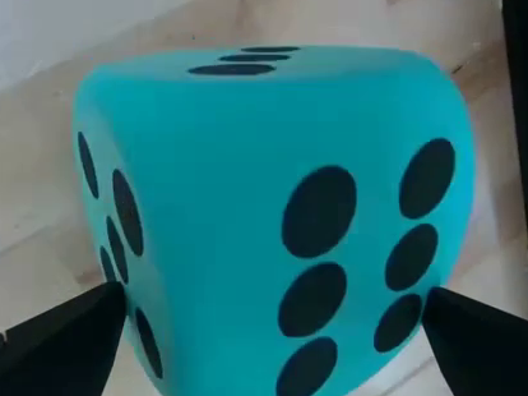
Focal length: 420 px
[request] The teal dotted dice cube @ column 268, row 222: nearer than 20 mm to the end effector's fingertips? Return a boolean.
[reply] False
